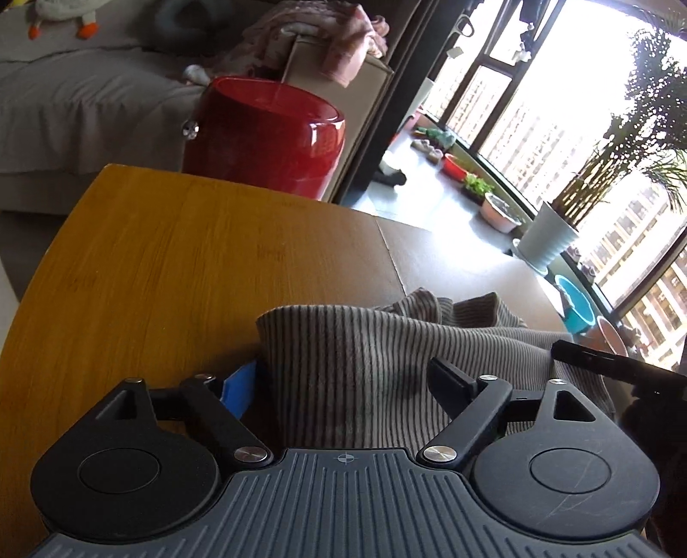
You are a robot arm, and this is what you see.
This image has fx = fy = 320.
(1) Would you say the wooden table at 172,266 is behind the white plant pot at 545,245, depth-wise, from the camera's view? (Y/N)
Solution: N
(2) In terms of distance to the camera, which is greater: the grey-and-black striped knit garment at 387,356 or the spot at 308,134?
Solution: spot at 308,134
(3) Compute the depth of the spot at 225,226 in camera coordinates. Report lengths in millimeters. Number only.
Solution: 225
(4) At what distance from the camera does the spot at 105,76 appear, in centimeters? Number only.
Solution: 52.2
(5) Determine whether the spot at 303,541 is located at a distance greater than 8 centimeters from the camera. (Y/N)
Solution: N
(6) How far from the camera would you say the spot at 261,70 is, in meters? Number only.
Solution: 0.618
